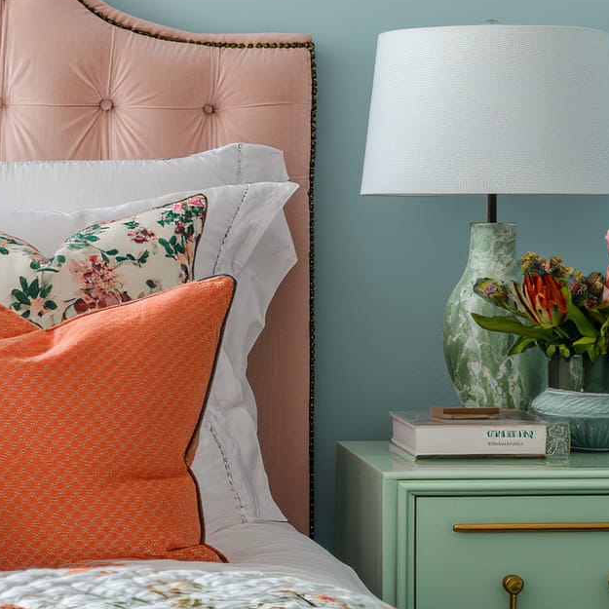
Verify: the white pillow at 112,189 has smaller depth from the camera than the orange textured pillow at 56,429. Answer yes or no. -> no
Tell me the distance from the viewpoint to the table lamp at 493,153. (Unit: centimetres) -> about 283.6 centimetres
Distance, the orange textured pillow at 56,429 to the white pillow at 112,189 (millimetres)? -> about 706 millimetres
